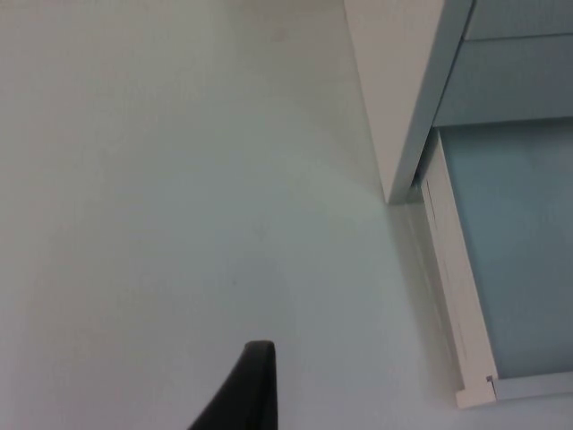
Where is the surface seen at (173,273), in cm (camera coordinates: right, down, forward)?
(-9.1, 3.8, 42.7)

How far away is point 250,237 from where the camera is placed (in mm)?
442

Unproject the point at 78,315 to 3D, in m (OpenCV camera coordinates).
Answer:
(-0.157, 0.067, 0.411)

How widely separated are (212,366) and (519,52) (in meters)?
0.283

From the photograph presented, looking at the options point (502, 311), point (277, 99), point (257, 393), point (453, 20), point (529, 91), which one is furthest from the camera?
point (277, 99)

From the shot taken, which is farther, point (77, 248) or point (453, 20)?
point (77, 248)

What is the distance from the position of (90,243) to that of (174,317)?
0.315ft

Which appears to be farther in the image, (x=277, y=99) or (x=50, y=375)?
(x=277, y=99)

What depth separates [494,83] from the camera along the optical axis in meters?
0.340

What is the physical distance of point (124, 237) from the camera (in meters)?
0.443

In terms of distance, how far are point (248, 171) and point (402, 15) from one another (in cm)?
18.2

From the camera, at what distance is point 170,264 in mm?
431

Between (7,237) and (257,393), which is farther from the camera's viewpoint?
(7,237)

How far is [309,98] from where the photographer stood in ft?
1.685

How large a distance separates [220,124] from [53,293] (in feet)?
0.661

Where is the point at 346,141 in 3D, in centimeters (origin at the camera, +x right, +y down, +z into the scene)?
(5.0, -7.4, 48.9)

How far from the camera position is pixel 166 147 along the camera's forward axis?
48.7 centimetres

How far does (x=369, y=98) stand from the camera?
48.5 centimetres

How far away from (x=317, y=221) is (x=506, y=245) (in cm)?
15.0

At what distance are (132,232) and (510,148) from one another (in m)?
0.321

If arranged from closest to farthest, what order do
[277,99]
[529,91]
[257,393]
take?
[257,393] < [529,91] < [277,99]

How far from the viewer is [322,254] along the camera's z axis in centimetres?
43.4

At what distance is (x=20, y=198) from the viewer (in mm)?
462
